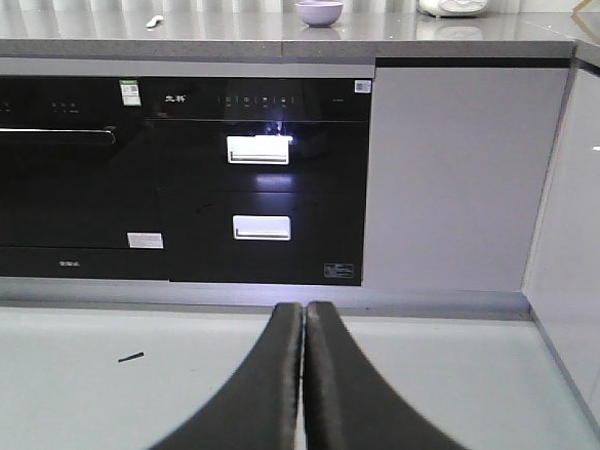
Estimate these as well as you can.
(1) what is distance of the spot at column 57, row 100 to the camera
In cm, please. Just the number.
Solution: 129.6
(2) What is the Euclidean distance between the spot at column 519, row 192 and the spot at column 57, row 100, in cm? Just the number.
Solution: 121.0
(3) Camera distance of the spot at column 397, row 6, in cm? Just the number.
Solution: 173.8
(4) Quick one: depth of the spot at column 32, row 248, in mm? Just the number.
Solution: 1518
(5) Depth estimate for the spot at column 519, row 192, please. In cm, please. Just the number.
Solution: 133.9
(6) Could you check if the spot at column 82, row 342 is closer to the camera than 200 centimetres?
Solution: yes
